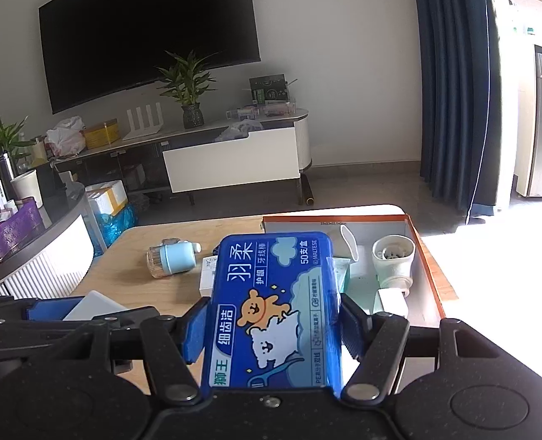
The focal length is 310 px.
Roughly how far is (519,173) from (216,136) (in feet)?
5.262

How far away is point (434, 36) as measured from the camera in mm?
1155

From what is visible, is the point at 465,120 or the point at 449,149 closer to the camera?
the point at 465,120

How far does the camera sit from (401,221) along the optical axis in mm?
436

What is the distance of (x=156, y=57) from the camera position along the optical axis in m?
1.446

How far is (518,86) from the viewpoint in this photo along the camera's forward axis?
3.698 feet

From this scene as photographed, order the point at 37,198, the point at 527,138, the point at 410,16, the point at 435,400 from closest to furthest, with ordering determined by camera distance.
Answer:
the point at 435,400 < the point at 37,198 < the point at 527,138 < the point at 410,16

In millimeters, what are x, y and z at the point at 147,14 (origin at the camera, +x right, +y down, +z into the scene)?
(-666, -1116, 1321)

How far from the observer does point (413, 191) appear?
58.92 inches

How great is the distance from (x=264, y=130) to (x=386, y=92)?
2.464 feet

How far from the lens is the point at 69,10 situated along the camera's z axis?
4.156 feet

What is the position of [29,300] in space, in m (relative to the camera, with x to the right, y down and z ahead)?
(-0.166, 0.054, 0.161)

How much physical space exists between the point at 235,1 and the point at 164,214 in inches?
47.55

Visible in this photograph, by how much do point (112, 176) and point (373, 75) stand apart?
1498 millimetres

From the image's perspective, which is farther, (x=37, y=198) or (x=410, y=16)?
(x=410, y=16)

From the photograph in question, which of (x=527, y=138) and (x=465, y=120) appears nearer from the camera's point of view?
(x=465, y=120)

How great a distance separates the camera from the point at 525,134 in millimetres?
1178

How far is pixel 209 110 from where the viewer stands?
163.2 cm

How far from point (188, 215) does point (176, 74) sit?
0.724 metres

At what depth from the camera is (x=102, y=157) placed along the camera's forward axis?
147.2 centimetres

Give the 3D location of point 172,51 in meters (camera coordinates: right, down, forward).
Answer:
(-0.522, -0.899, 1.429)

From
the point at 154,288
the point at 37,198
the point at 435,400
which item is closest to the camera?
the point at 435,400

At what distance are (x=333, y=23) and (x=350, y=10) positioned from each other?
0.122 meters
